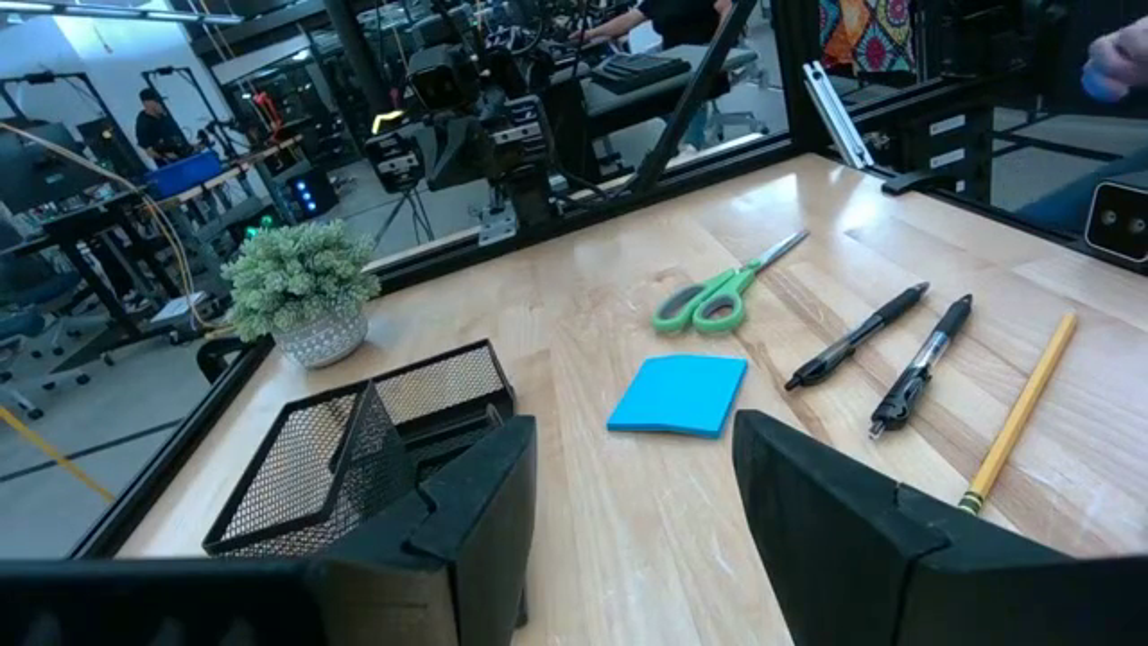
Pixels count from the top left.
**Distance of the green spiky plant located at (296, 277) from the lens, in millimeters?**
555 millimeters

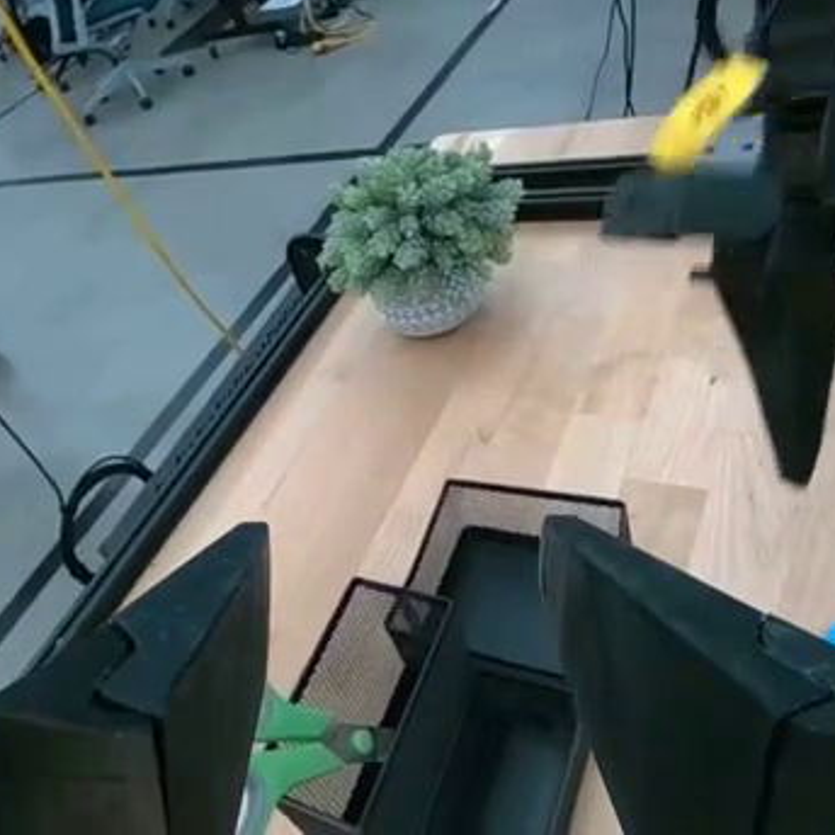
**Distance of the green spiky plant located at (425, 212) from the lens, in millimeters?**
573 millimeters

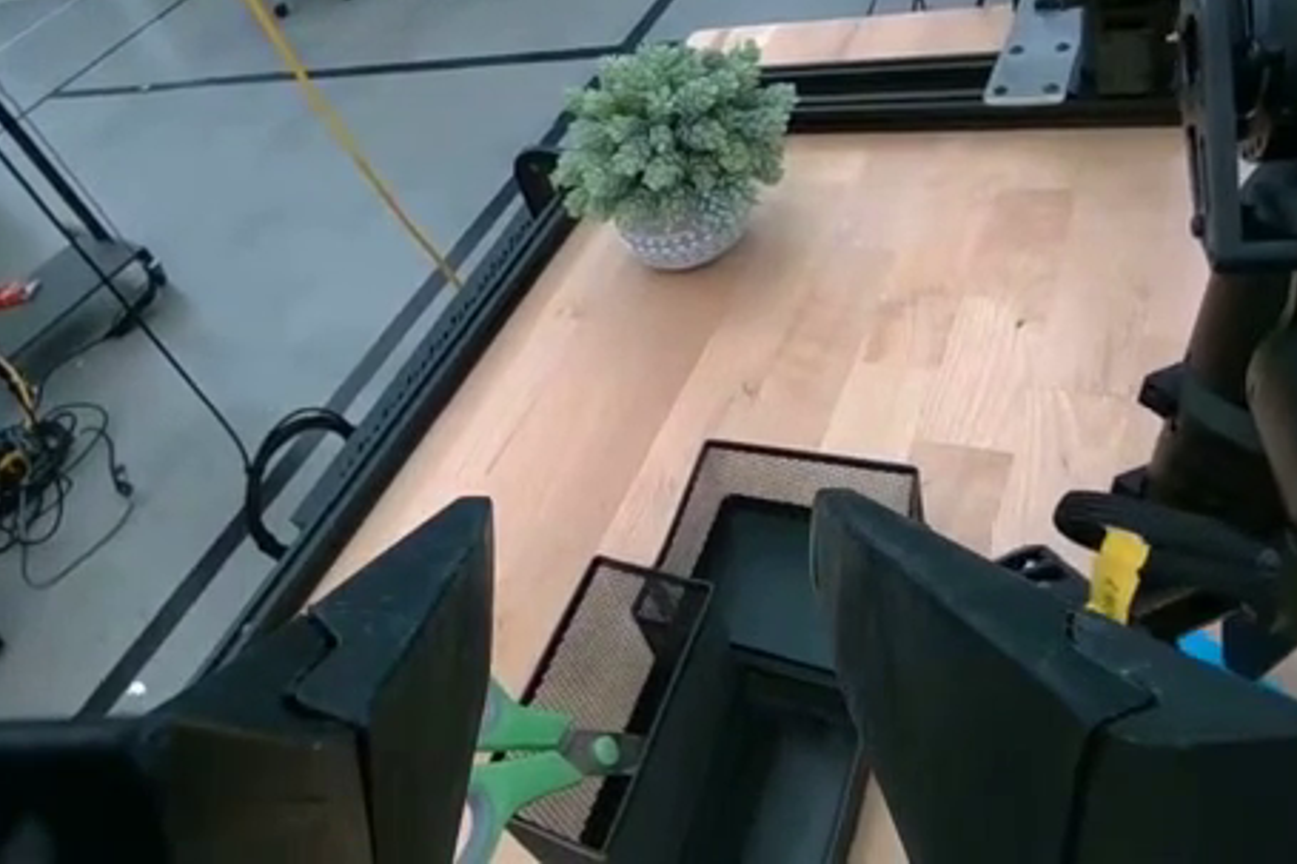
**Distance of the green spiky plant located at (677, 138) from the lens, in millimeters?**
569 millimeters

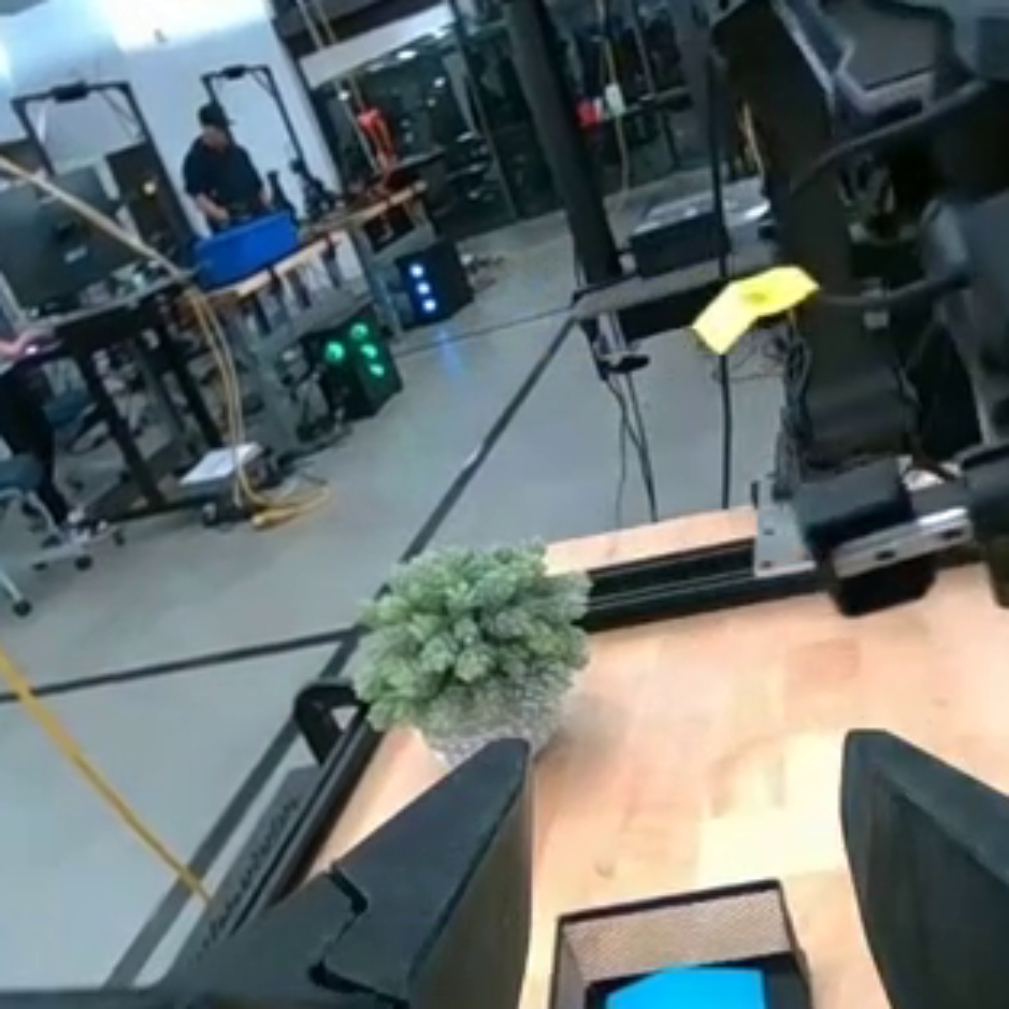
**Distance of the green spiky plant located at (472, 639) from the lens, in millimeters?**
627 millimeters

